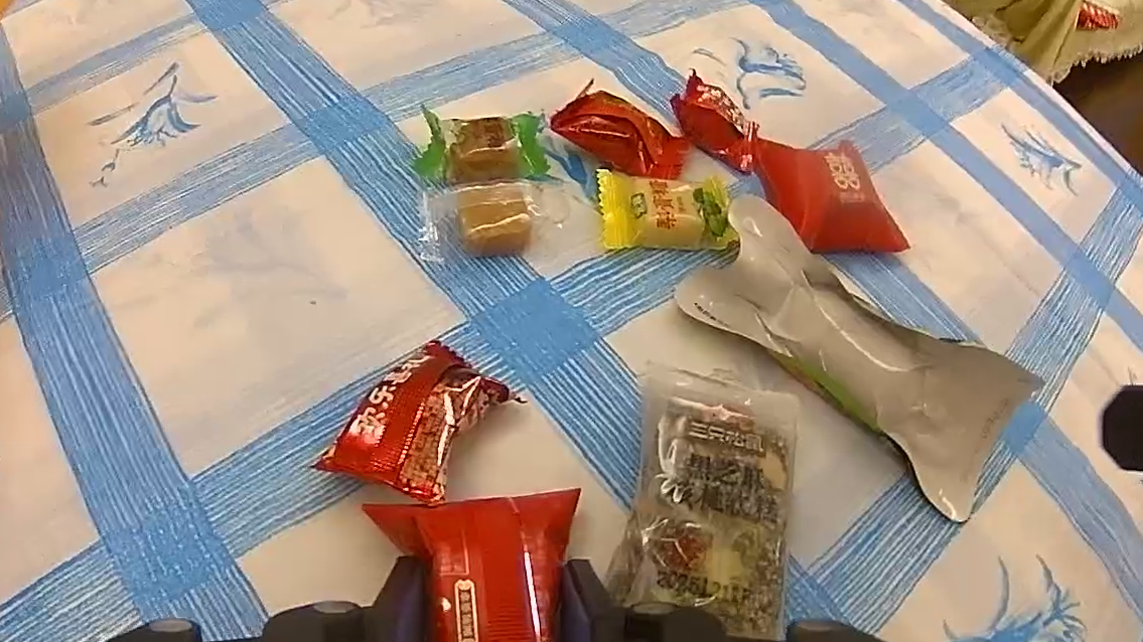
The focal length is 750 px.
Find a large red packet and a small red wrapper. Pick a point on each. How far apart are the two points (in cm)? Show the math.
Large red packet: pixel (829, 199), depth ≈ 21.9 cm
Small red wrapper: pixel (416, 431), depth ≈ 18.1 cm
Gap in the image plane ≈ 14.5 cm
Depth gap = 21.9 - 18.1 = 3.8 cm
Total distance = √(gap in the image plane² + depth gap²) = √(14.5² + 3.8²) = 15.0 cm
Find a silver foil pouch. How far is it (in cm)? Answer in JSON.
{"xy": [859, 350], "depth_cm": 19.6}
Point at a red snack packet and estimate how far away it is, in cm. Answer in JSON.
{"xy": [491, 612], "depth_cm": 14.0}
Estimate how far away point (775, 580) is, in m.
0.160
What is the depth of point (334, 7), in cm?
29.8
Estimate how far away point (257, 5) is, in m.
0.298
